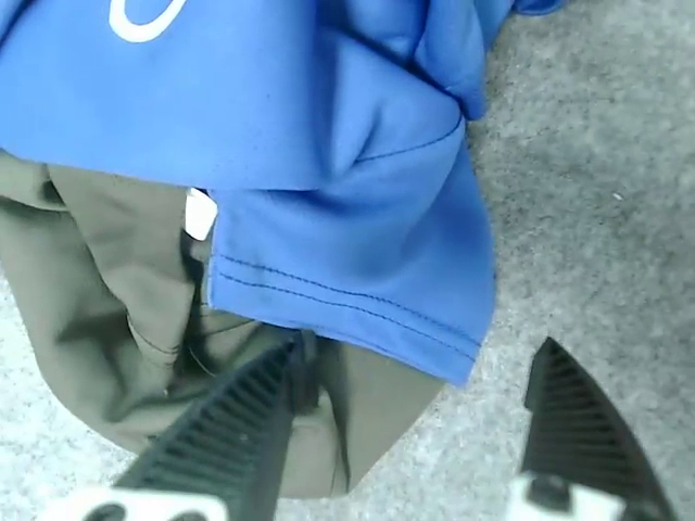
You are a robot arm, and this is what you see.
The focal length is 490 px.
1. Between the point at (460, 431) and the point at (493, 74), which is at greater depth?
A) the point at (460, 431)
B) the point at (493, 74)
A
2. What's farther from the viewpoint: the point at (38, 249) or the point at (589, 432)?
A) the point at (38, 249)
B) the point at (589, 432)
A
3. What's the straight distance from the point at (464, 459) over to the point at (542, 72)?
A) 0.098 m
B) 0.225 m
C) 0.149 m
C
4. what depth is the point at (464, 459) at
A) 0.197 m
B) 0.125 m
A
5. depth from camera for the point at (276, 106)
A) 0.033 m
B) 0.049 m
C) 0.104 m
D) 0.071 m
C
6. Guess how far the point at (542, 72) is from the lens.
A) 0.549 m
B) 0.169 m
C) 0.305 m
B
7. In three-dimensional space, how far apart are the point at (460, 431) and the point at (589, 432)?
A) 0.078 m
B) 0.054 m
C) 0.157 m
D) 0.110 m
D
